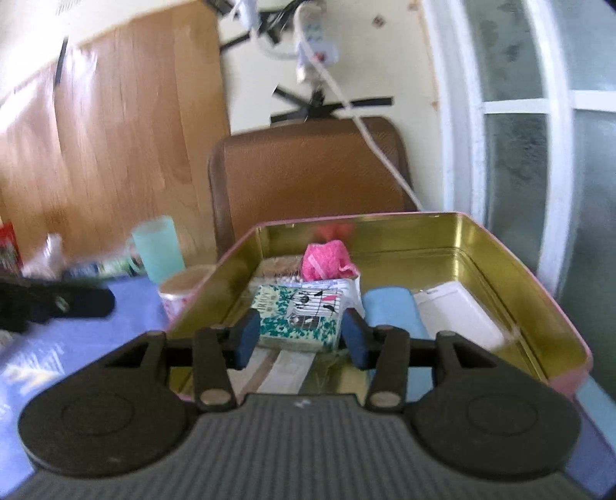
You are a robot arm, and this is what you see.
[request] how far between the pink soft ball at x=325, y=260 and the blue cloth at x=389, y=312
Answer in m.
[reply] About 0.104 meters.
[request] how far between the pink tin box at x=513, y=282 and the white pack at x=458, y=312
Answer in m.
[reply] About 0.065 meters.
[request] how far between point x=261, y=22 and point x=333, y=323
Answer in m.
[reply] About 0.523 meters.
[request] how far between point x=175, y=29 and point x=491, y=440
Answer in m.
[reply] About 0.636 meters.
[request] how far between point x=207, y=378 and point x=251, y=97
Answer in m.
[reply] About 0.506 meters.
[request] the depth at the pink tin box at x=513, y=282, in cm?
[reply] Around 22.0 centimeters.
